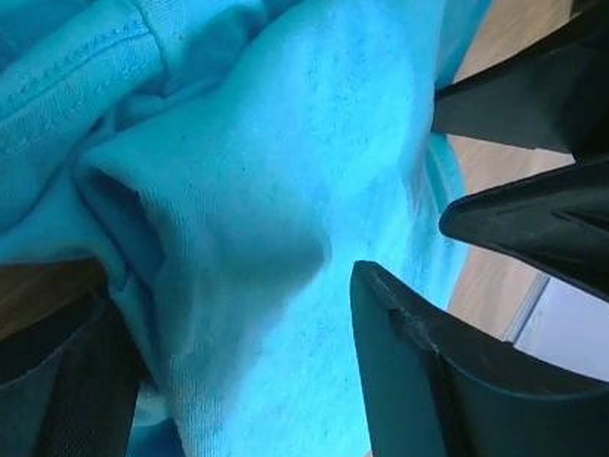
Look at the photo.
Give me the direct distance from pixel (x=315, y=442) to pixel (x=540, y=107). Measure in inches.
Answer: 6.3 in
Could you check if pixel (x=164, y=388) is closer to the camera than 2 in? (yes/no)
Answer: no
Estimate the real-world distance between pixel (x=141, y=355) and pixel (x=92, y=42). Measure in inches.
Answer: 2.8 in
